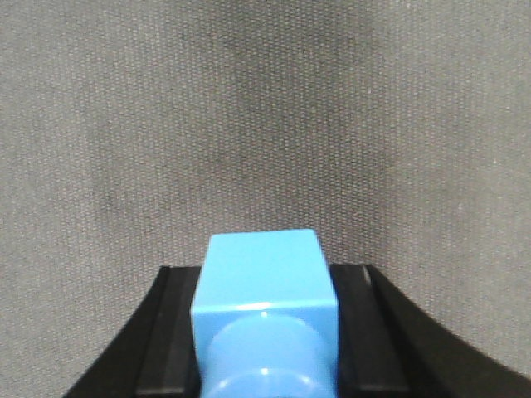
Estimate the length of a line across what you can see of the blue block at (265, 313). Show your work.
Physical span: about 2.9 cm
Opposite edges: (191, 313), (337, 313)
Apparent span = 337 - 191 = 146 px
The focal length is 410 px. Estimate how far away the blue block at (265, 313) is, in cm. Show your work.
Distance = focal length * physical span / apparent span = 410 * 2.9 / 146 = 8.1 cm
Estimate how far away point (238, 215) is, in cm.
18.5
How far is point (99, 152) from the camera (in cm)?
18.3
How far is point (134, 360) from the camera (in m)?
0.076
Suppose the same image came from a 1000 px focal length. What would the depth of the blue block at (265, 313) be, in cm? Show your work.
Distance = focal length * physical span / apparent span = 1000 * 2.9 / 146 = 19.9 cm
